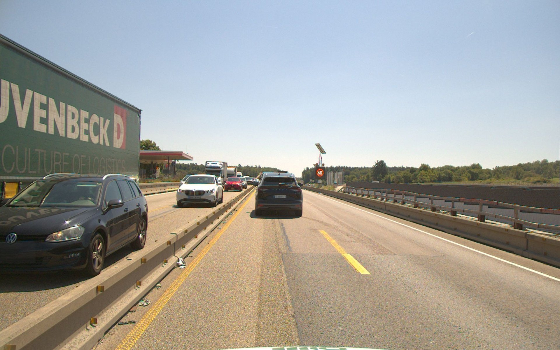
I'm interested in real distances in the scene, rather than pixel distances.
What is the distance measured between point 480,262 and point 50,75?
10330 mm

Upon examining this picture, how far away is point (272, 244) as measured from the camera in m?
10.6

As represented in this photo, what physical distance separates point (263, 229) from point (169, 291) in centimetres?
706

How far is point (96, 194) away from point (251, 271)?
4.25 metres

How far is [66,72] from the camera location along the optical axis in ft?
39.9

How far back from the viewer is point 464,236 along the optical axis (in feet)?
43.7

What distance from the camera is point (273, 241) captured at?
36.4ft

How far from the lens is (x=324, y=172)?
66.1m

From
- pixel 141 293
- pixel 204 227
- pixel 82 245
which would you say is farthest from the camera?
pixel 204 227

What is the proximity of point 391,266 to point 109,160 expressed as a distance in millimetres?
10837

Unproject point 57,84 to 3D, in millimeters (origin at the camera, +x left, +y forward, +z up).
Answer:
(5606, 11647, 2077)

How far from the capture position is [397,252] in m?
9.68

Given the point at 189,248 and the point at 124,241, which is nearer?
the point at 124,241

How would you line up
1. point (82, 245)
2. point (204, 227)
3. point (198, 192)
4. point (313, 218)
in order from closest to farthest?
1. point (82, 245)
2. point (204, 227)
3. point (313, 218)
4. point (198, 192)

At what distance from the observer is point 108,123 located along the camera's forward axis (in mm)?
15471

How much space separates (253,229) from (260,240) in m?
2.06

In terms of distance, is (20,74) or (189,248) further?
(20,74)

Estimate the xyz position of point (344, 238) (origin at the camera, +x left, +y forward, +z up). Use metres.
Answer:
(-1.48, 11.72, -1.57)

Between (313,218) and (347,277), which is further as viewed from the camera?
(313,218)

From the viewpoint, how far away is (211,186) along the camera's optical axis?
23311 millimetres

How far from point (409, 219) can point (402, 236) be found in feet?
20.9

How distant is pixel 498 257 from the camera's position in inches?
382

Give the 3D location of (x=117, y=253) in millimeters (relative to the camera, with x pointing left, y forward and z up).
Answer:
(2983, 8382, -1379)
